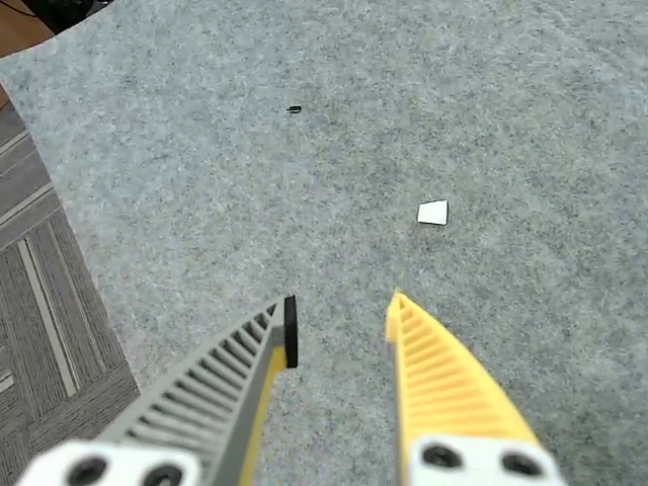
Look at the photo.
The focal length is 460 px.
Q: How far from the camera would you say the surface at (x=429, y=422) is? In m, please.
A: 0.083 m.
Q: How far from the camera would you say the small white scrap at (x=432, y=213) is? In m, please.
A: 0.231 m.
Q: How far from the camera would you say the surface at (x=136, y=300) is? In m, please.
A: 0.257 m.
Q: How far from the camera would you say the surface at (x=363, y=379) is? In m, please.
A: 0.213 m.
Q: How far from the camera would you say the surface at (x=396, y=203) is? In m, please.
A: 0.238 m.
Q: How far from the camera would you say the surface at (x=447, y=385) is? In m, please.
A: 0.092 m.
